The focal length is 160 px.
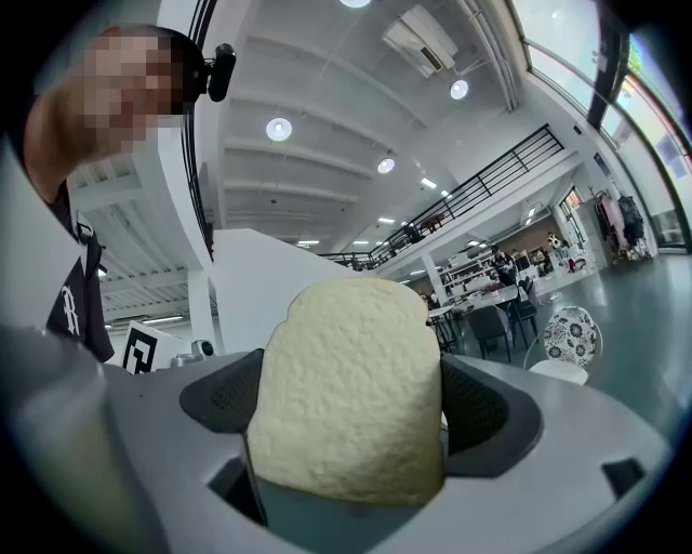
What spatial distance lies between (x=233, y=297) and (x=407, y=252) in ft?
17.442

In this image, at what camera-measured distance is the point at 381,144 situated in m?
4.543

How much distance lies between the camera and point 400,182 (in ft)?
18.939

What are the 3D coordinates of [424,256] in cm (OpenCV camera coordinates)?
(258.8, -63.2, 514.1)

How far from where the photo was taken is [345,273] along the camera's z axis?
419.9 cm

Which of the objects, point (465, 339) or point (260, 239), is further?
point (260, 239)

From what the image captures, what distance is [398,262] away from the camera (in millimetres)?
6012

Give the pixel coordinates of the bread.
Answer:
(353, 396)

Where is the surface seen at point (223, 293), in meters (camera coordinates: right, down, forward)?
(-2.316, 0.335, 2.629)

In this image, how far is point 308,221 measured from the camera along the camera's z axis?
297.29 inches

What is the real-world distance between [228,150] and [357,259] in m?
6.184

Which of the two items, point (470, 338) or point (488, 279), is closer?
point (470, 338)

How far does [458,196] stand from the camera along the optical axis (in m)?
4.104

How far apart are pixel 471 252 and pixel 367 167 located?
225.46 inches

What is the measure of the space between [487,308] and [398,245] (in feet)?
17.219

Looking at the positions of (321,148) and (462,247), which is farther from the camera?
(462,247)

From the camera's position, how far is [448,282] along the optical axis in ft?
15.538

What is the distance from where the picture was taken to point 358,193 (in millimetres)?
6940
